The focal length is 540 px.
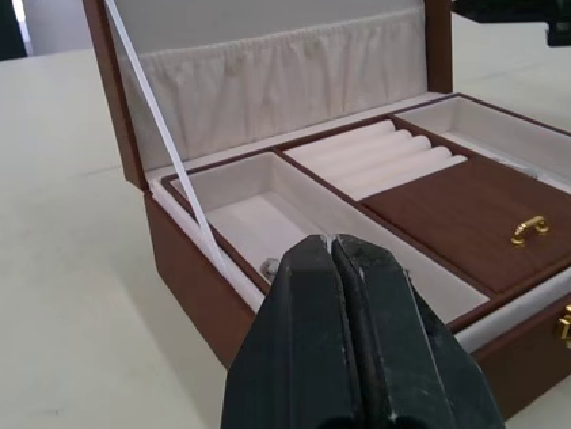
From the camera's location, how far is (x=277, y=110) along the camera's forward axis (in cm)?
32.0

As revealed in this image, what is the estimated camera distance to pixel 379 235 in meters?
0.229

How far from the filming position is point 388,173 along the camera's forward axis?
0.281 metres

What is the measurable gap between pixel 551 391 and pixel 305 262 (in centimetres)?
17.6

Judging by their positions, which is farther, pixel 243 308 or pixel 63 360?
pixel 63 360

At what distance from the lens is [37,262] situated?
306 millimetres

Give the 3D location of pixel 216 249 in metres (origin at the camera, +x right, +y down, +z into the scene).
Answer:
(-0.027, 0.014, 0.212)

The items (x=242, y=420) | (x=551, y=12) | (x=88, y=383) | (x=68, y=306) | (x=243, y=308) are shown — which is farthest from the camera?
(x=551, y=12)

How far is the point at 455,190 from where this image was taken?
0.853 feet

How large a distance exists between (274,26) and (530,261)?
0.189 meters

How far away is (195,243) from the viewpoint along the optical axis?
224 millimetres

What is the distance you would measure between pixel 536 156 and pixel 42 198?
325mm

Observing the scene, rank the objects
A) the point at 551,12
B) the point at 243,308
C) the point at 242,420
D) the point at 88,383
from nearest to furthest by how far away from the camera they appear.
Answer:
the point at 242,420 → the point at 243,308 → the point at 88,383 → the point at 551,12

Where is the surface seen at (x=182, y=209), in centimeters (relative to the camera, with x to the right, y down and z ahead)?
(-4.6, -0.2, 24.2)

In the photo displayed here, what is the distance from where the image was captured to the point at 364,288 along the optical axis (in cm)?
7.5

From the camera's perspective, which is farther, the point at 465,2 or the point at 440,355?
the point at 465,2

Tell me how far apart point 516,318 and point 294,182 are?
13.7 centimetres

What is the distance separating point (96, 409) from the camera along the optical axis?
216 mm

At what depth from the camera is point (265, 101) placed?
1.029 feet

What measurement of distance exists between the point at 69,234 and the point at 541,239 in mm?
263

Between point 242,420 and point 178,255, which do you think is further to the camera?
point 178,255

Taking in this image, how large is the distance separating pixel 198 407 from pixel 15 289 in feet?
0.442

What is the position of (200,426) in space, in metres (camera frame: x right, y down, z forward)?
(-0.033, 0.082, 0.209)
